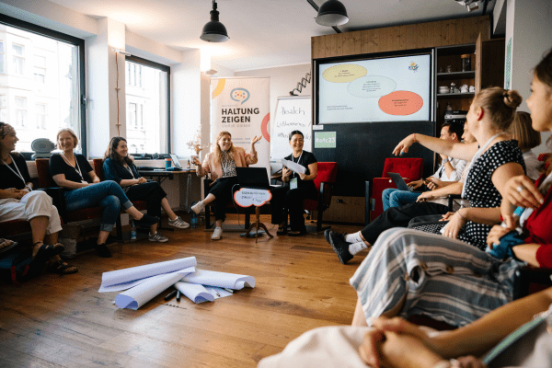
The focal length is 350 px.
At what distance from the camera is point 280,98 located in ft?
23.9

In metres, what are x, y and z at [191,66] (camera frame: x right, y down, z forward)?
(-1.52, -2.12, 6.36)

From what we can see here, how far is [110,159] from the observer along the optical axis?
161 inches

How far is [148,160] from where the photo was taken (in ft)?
18.2

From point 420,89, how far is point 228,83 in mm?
3040

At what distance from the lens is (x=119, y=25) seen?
4988 mm

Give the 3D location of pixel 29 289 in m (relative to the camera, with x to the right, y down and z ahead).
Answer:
(-1.70, 0.73, 2.43)

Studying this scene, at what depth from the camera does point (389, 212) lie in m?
2.74

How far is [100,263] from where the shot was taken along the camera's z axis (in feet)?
10.1

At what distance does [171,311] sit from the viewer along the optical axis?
207 cm

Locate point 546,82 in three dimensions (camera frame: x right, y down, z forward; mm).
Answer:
(792, -298, 1031)

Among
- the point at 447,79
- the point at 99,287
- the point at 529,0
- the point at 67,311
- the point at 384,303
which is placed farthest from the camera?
the point at 447,79

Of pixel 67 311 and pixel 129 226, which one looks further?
pixel 129 226

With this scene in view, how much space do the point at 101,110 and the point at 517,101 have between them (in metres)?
4.96

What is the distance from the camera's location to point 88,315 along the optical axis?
200 cm

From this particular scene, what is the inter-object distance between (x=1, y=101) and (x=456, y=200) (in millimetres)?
4753

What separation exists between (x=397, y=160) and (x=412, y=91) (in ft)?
3.64

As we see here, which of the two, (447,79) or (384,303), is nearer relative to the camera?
(384,303)

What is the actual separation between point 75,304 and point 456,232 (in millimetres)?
2146

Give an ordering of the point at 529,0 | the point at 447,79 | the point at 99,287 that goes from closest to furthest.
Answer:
1. the point at 99,287
2. the point at 529,0
3. the point at 447,79

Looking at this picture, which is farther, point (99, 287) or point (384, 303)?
point (99, 287)

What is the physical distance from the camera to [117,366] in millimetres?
1479

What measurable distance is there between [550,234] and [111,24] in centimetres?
546
